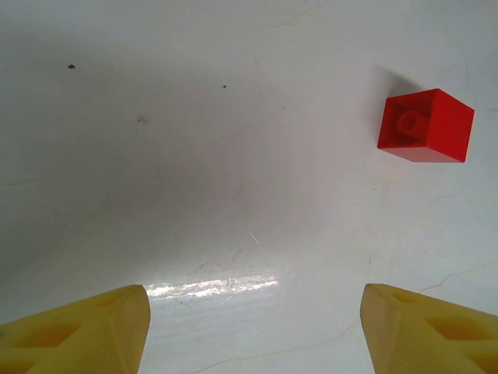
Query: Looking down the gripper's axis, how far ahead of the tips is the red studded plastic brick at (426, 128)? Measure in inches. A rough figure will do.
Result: 4 in
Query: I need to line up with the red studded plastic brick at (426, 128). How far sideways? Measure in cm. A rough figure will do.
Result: right: 9 cm
